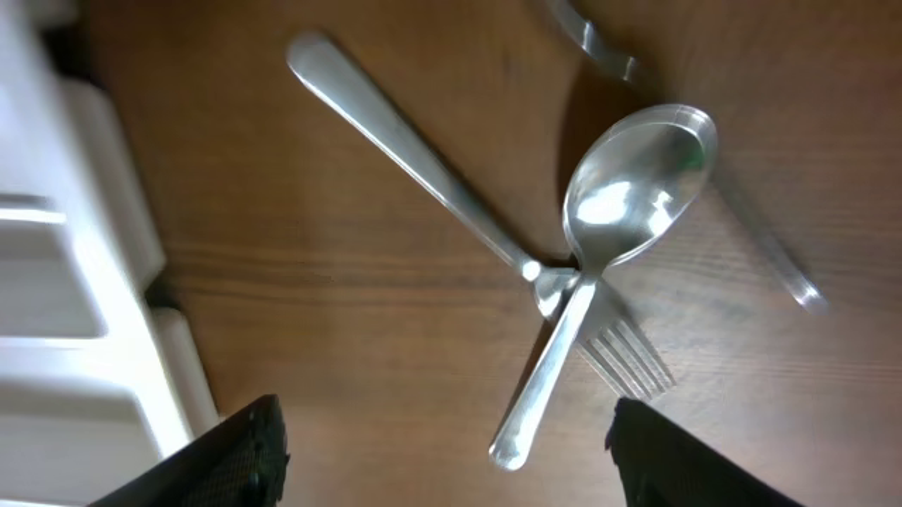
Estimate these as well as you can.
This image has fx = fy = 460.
How far must the end effector travel sideways and vertically to aim directly at the spoon located at (643, 169)? Reply in plain English.
Answer:
Depth aside, aligning with the spoon located at (643, 169) needs a move of 0.067 m right and 0.032 m up.
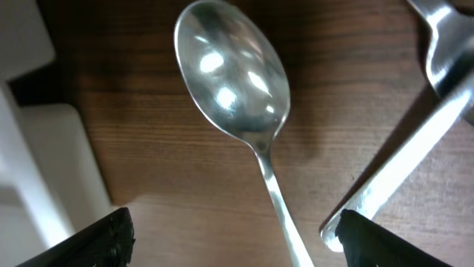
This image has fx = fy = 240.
How far must the end effector travel sideways and vertically to aim directly at the metal spoon located at (449, 74)? Reply in plain English.
Answer:
Depth aside, aligning with the metal spoon located at (449, 74) needs a move of 0.081 m right and 0.054 m up.
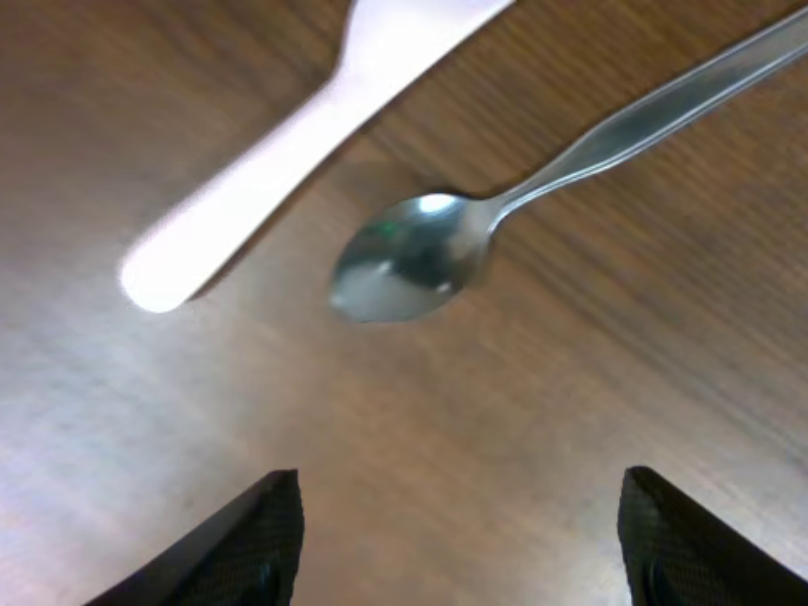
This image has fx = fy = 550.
How far must the end effector travel sideways and vertically to aim directly at the white plastic utensil located at (404, 32)? Reply in plain English.
Answer:
Depth aside, aligning with the white plastic utensil located at (404, 32) needs a move of 0.012 m left and 0.073 m up.
